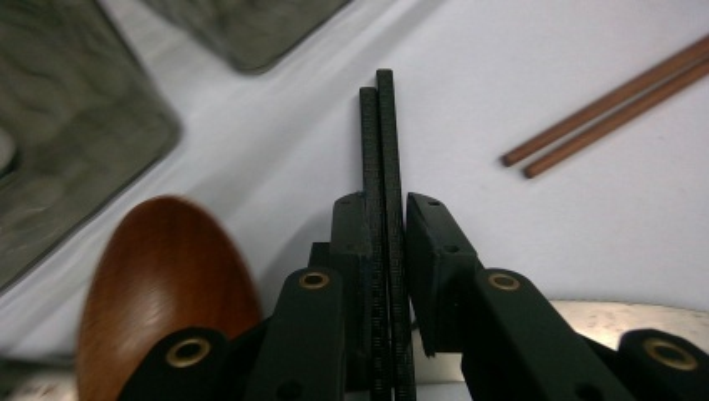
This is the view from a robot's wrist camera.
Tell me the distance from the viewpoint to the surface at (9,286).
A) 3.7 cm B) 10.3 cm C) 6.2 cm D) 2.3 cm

B

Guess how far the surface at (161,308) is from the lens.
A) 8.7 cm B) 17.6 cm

A

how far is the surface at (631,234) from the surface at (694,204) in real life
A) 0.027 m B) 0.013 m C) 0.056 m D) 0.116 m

A

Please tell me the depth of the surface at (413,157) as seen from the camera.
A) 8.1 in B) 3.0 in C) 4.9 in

C

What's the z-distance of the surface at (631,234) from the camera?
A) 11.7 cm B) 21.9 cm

A

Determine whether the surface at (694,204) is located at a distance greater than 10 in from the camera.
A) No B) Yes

A

